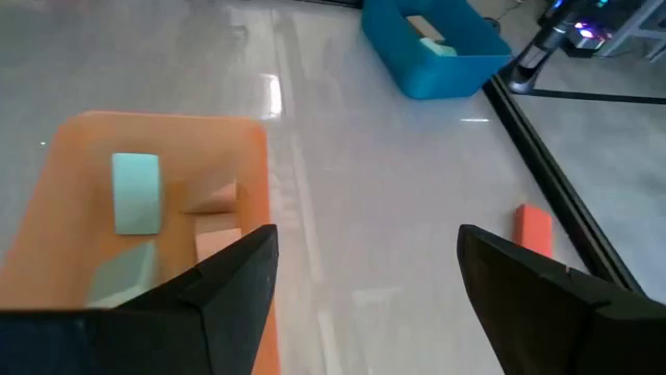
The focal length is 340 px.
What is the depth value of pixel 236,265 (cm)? 7.7 cm
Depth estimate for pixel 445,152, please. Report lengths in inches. 14.6 in
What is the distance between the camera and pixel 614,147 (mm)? 1932 mm
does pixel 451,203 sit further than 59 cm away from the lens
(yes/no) no
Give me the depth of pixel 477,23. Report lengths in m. 0.432 m
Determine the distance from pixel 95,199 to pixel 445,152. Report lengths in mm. 325 mm
